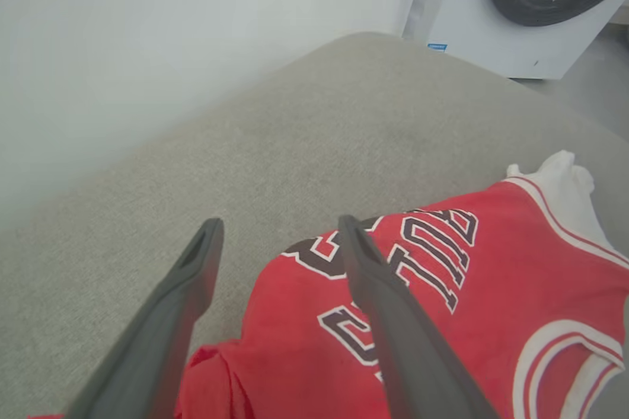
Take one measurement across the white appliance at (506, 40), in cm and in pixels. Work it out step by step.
Actual size ≈ 56.5 cm
Endpoints: (427, 40), (593, 40)
Apparent size = 593 − 427 = 166 px
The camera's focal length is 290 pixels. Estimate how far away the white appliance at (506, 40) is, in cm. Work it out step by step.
Distance from the camera = focal length × actual size / apparent size = 290 × 56.5 / 166 = 98.7 cm
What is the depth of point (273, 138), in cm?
33.3
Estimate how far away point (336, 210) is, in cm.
27.0
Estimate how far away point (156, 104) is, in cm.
48.6
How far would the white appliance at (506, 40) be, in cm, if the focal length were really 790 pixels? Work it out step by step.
Distance from the camera = focal length × actual size / apparent size = 790 × 56.5 / 166 = 268.9 cm
